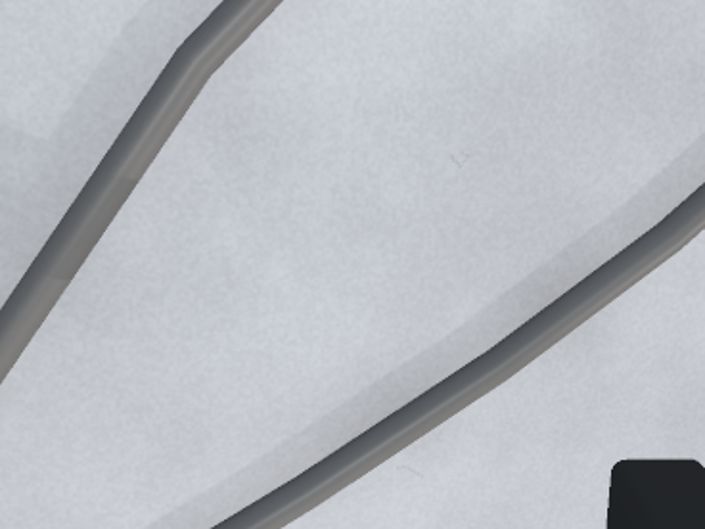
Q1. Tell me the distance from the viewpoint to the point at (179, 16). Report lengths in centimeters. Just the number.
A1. 12.3

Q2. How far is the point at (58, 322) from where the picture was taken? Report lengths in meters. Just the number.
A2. 0.128

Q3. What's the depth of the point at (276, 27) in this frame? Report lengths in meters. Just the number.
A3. 0.127

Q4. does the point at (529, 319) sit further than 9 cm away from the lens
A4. yes

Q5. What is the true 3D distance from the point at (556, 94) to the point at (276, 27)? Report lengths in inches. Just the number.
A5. 1.6

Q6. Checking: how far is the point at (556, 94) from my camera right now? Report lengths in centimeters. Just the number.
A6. 14.2

